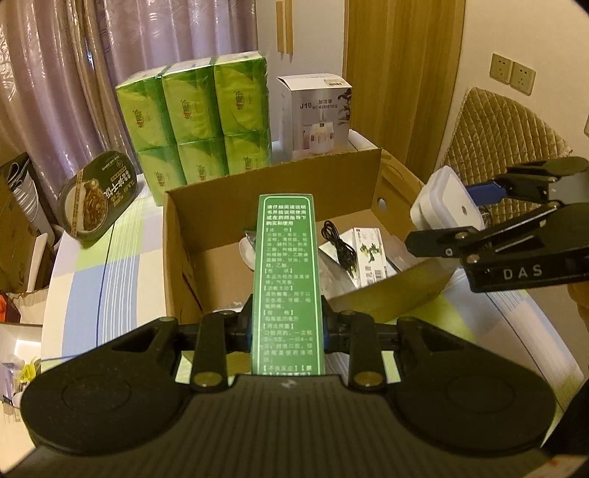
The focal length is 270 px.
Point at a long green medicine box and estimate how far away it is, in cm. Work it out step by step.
Position in the image: (287, 279)
Edge pixels: (253, 286), (319, 283)
Span in pixels = √((319 - 253)² + (286 - 283)²) = 66 px
True span ≈ 2.9 cm
Depth = focal length × true span / span in pixels = 270 × 2.9 / 66 = 11.9 cm
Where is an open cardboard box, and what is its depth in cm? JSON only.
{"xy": [177, 235], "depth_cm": 31.0}
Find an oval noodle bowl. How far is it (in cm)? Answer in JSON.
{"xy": [96, 199], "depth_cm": 43.7}
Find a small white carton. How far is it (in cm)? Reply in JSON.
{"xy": [372, 254], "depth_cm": 35.2}
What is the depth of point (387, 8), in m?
0.514
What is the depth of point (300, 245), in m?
0.127
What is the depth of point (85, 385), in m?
0.046
